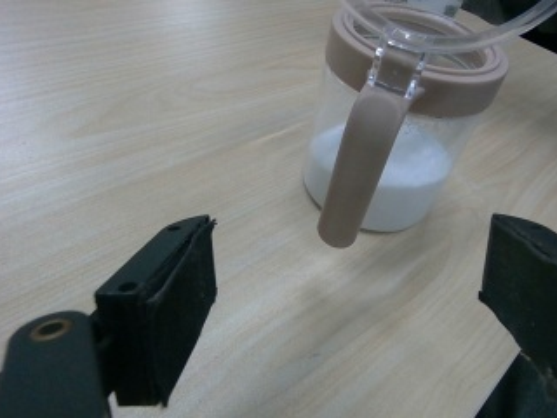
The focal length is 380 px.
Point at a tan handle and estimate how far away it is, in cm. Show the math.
Pixel: (380, 108)
Endpoints: (337, 158), (381, 176)
Apparent span = √((381 − 337)² + (176 − 158)²) = 48 px
Real span ≈ 1.8 cm
Distance = focal length × real span / apparent span = 380 × 1.8 / 48 = 14.2 cm
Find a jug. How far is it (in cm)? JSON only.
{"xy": [416, 70], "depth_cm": 12.9}
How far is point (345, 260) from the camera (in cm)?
19.4
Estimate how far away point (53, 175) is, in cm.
19.8
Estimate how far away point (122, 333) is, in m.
0.065
